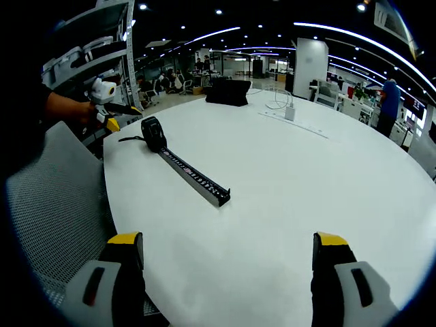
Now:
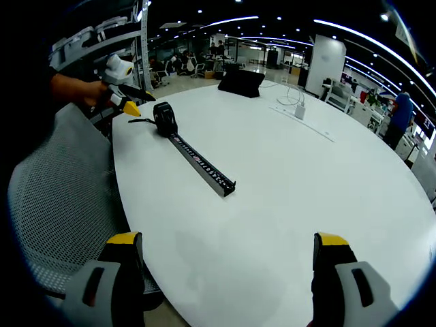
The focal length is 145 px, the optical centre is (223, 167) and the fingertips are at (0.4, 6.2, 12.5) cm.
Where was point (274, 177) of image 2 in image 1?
[270, 180]
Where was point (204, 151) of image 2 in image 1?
[194, 162]
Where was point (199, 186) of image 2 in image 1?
[192, 198]
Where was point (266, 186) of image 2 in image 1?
[263, 190]
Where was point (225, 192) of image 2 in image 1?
[219, 201]
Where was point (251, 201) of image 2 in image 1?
[248, 208]
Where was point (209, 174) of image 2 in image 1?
[201, 185]
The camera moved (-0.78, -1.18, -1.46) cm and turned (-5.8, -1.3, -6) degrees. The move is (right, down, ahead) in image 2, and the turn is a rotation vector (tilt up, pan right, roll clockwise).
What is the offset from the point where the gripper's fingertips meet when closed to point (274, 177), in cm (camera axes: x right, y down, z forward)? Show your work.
Match in image 1: (270, 180)
Lens distortion: small
Without the rotation = (270, 180) rotated by (5.8, 1.3, 6) degrees = (273, 170)
Disparity in y = 170 − 177 = -7 px, too small to triangulate
Estimated depth ≈ 27.3 cm
Right of the camera ≈ 9.9 cm
Down from the camera ≈ 1.9 cm
From the fingertips = (right, down, depth) − fingertips = (9.9, 1.9, 27.3) − (0.4, 6.2, 12.5) = (9.5, -4.3, 14.8) cm
Is that point where the fingertips would close? no
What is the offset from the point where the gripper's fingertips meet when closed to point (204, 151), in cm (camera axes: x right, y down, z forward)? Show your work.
Match in image 1: (194, 162)
Lens distortion: small
Without the rotation = (194, 162) rotated by (5.8, 1.3, 6) degrees = (199, 144)
Disparity in y = 144 − 151 = -7 px, too small to triangulate
Estimated depth ≈ 32.4 cm
Right of the camera = (x − centre x) × depth / focal length = (204 − 223) × 32.4 / 145 = -4.2 cm
Down from the camera = (y − centre y) × depth / focal length = (151 − 167) × 32.4 / 145 = -3.6 cm
From the fingertips = (right, down, depth) − fingertips = (-4.2, -3.6, 32.4) − (0.4, 6.2, 12.5) = (-4.6, -9.8, 19.9) cm
Is that point where the fingertips would close? no
